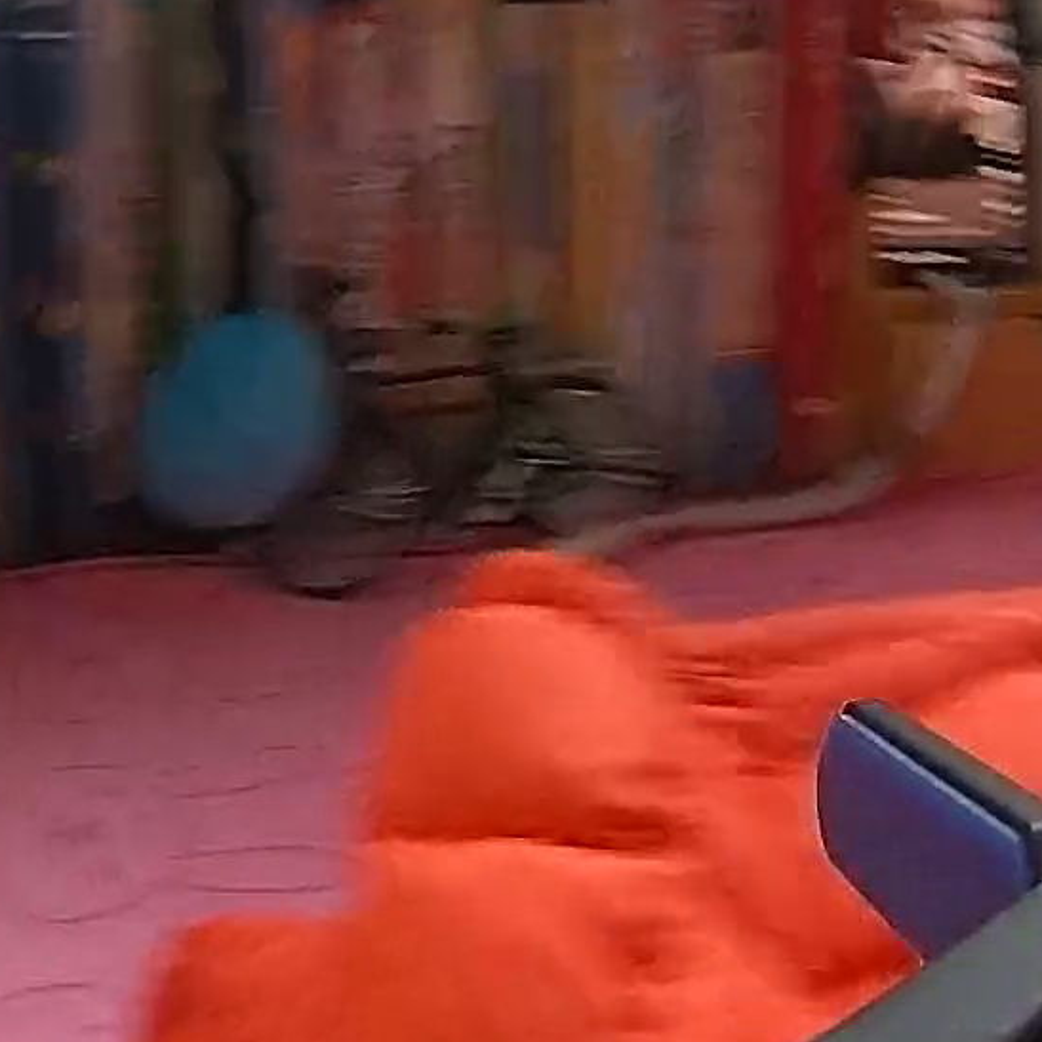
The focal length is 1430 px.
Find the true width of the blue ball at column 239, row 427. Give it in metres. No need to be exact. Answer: about 0.07 metres
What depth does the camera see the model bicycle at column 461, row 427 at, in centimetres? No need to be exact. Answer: about 55 centimetres
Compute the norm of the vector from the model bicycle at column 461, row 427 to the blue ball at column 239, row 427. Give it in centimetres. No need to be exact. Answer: about 10 centimetres
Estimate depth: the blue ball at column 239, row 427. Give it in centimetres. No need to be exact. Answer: about 49 centimetres
